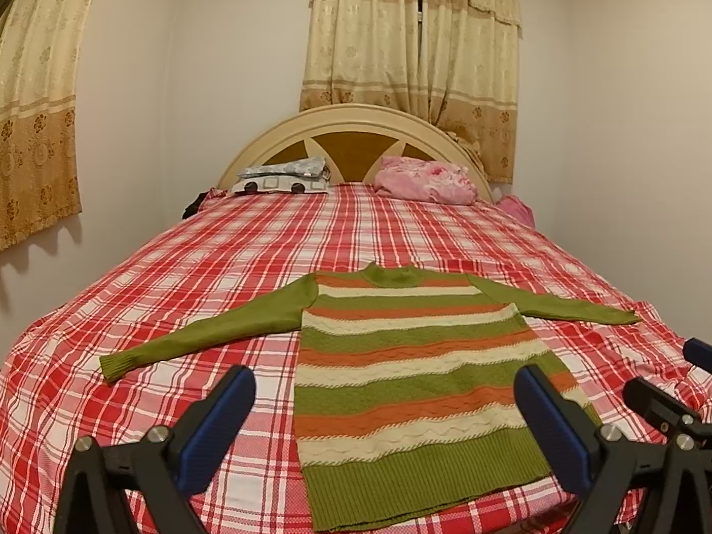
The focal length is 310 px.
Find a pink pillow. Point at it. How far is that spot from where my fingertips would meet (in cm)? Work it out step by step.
Where the fingertips would meet: at (382, 362), depth ≈ 13.1 cm
Pink pillow: at (427, 182), depth ≈ 146.6 cm
Ahead = object depth - fingertip depth = 146.6 - 13.1 = 133.5 cm
Right of the fingertips ≈ 22.2 cm
Down from the fingertips ≈ -52.9 cm
Distance = √(ahead² + right² + down²) = √(133.5² + 22.2² + (-52.9)²) = 145.3 cm
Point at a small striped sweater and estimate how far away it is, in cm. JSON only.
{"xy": [417, 374], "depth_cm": 39.2}
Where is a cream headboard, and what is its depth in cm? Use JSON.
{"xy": [351, 136], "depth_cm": 165.7}
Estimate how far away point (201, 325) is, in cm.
44.6
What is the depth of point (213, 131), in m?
1.590
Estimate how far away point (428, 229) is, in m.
1.021
